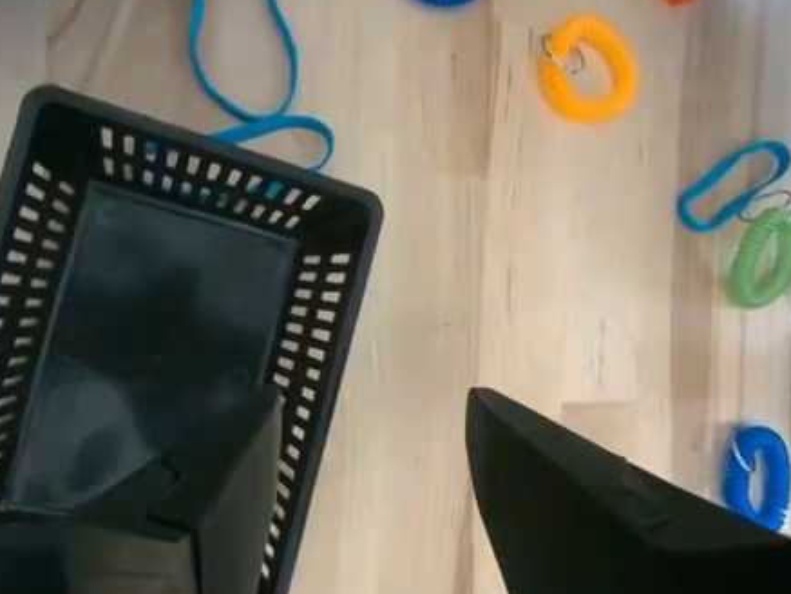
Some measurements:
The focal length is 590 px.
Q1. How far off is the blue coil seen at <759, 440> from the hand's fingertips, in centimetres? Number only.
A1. 30

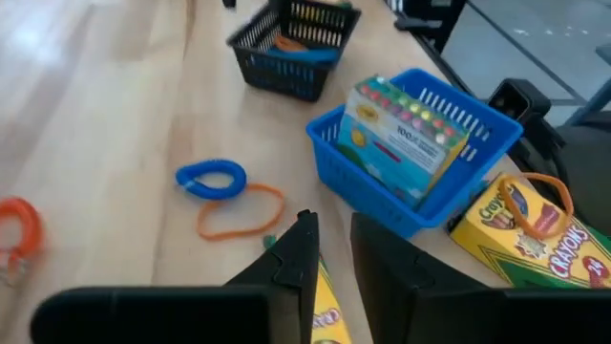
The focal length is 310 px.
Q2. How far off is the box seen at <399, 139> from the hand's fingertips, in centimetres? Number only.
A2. 10

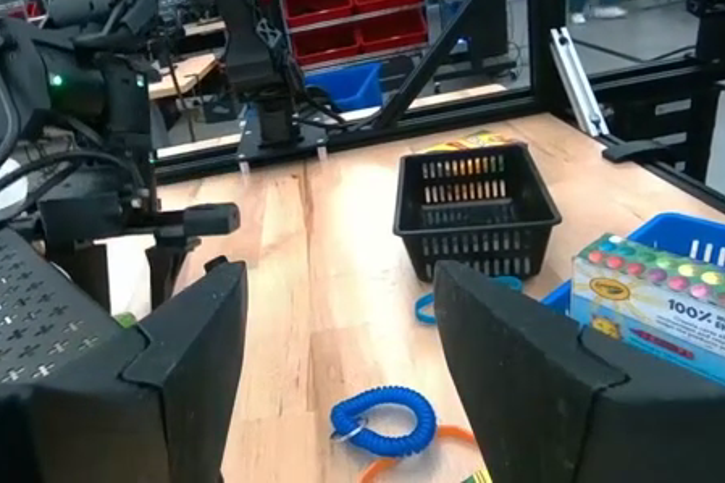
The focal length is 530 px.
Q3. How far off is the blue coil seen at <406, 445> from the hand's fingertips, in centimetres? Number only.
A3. 19

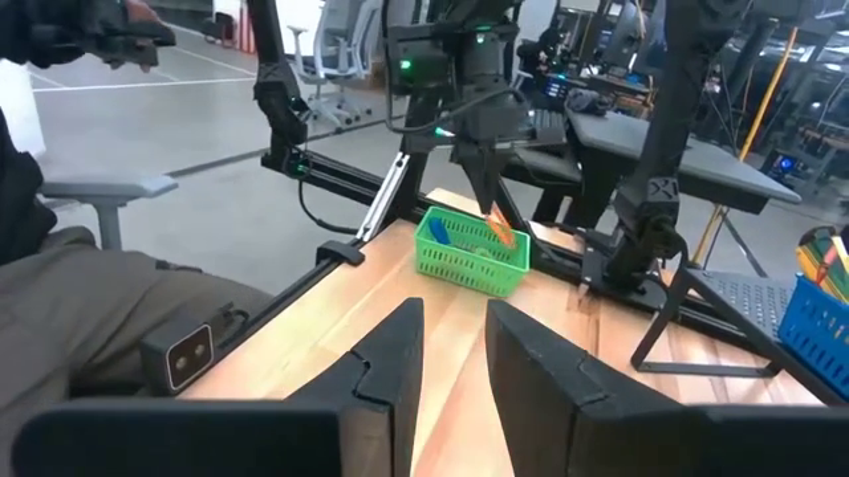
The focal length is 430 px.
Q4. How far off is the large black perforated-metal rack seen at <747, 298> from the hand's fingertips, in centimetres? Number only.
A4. 43

